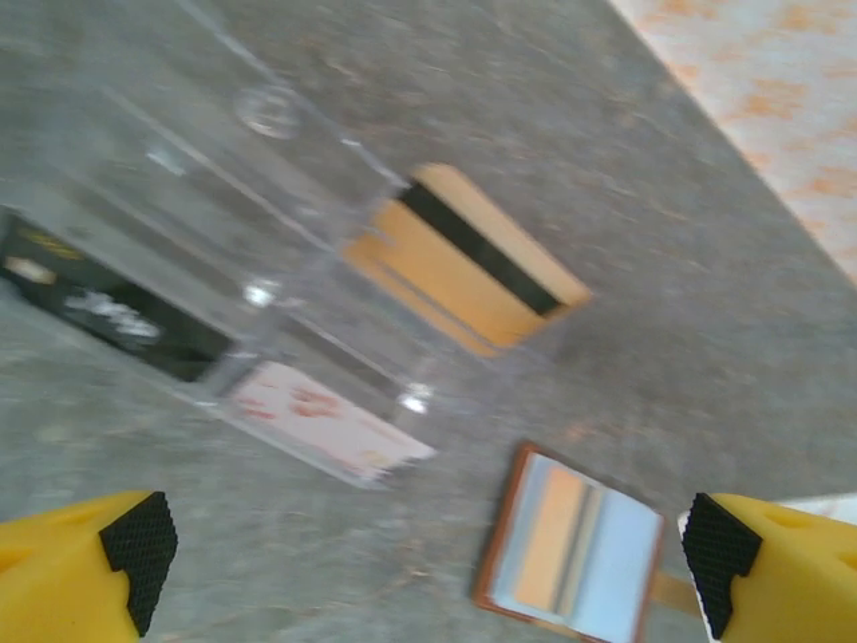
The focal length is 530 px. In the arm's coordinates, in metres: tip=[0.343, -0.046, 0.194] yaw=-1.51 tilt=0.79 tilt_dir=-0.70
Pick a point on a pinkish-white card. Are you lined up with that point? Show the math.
Pinkish-white card: pixel (277, 395)
Where the gripper would land if it went straight down: (209, 427)
Gap right in the picture ~ 0.021 m
Gap up in the picture ~ 0.016 m
Picture right, in the arm's axes = (cos(yaw), sin(yaw)) = (cos(-1.51), sin(-1.51)) = (0.061, -0.998)
Picture up, in the arm's axes = (-sin(yaw), cos(yaw)) = (0.998, 0.061)
Move = gap right * picture right + gap up * picture up = 0.021 * (0.061, -0.998) + 0.016 * (0.998, 0.061) = (0.017, -0.020) m
Goal = tip + move = (0.343, -0.046) + (0.017, -0.020) = (0.360, -0.066) m
Distance to move = sqrt(0.017**2 + (-0.020)**2) = 0.026 m
Lined up (within 0.02 m)? 0.026 >= 0.02, so no
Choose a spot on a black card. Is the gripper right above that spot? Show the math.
Black card: pixel (63, 281)
Where the gripper would land if it went straight down: (209, 427)
Gap right in the picture ~ -0.059 m
Gap up in the picture ~ 0.061 m
Picture right, in the arm's axes = (cos(yaw), sin(yaw)) = (cos(-1.51), sin(-1.51)) = (0.061, -0.998)
Picture up, in the arm's axes = (-sin(yaw), cos(yaw)) = (0.998, 0.061)
Move = gap right * picture right + gap up * picture up = -0.059 * (0.061, -0.998) + 0.061 * (0.998, 0.061) = (0.057, 0.063) m
Goal = tip + move = (0.343, -0.046) + (0.057, 0.063) = (0.400, 0.017) m
Distance to move = sqrt(0.057**2 + 0.063**2) = 0.085 m
Lined up (within 0.02 m)? 0.085 >= 0.02, so no
